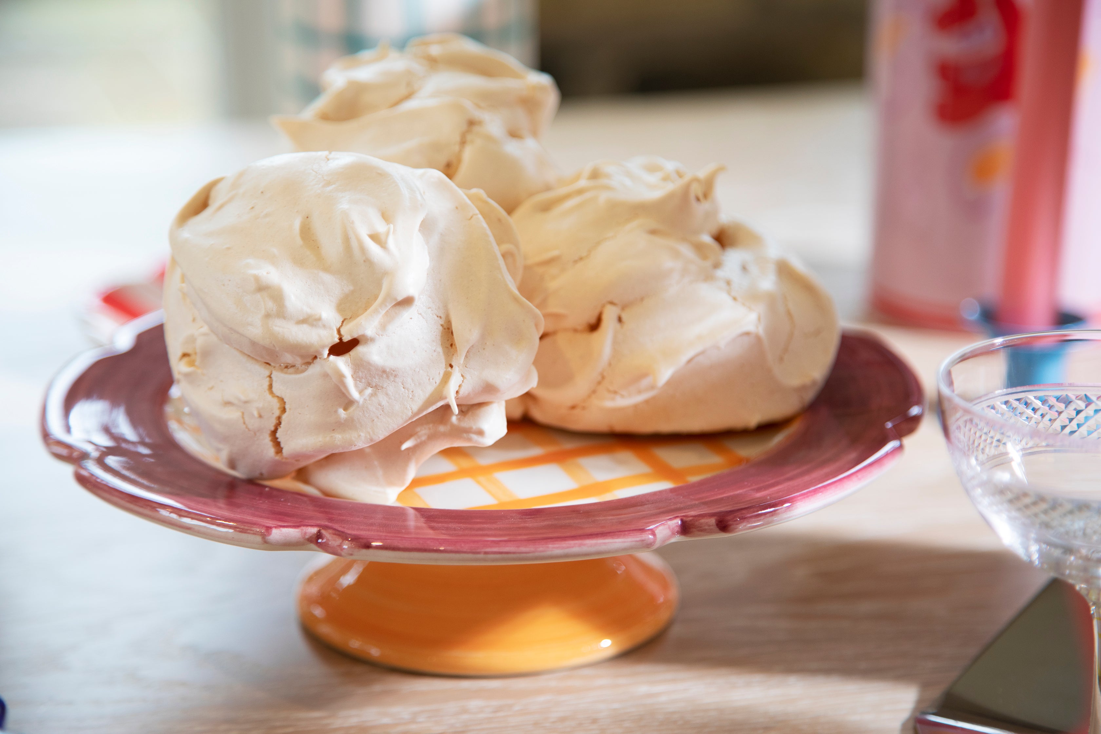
Planning a pinch grasp: is the large cracked meringue located at (346, 318) narrower than the 4 centimeters finger gap? True or false?
false
What's the distance to the cake stand foot located at (487, 613) from the camera position in cm?
approx. 46.6 centimeters
How long is the cake stand foot located at (487, 613) in cm?
approx. 10.9 centimeters
